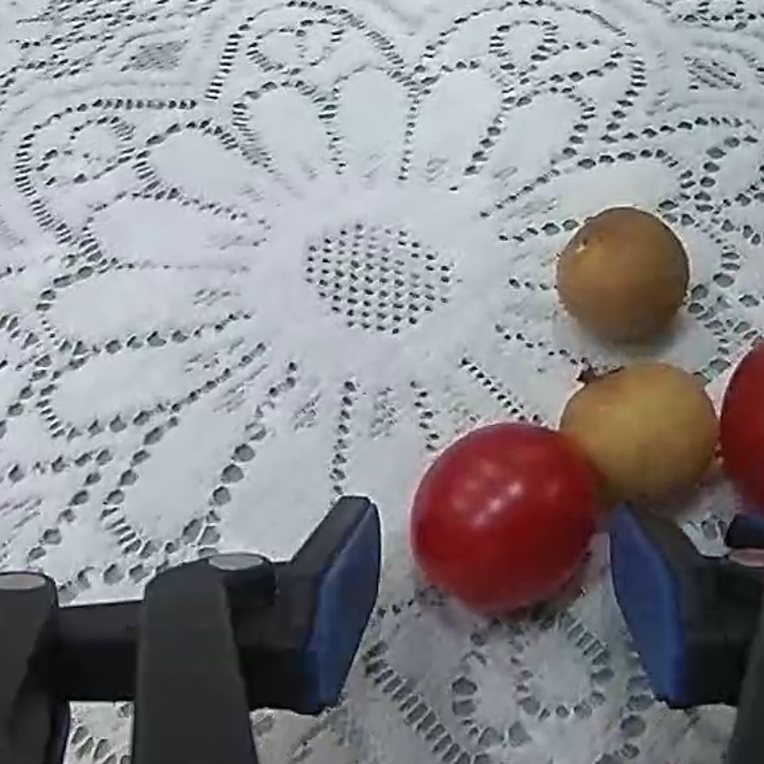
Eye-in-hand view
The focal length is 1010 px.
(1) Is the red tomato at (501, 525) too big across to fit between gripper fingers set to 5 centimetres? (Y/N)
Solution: N
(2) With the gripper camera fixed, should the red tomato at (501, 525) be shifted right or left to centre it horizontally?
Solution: left
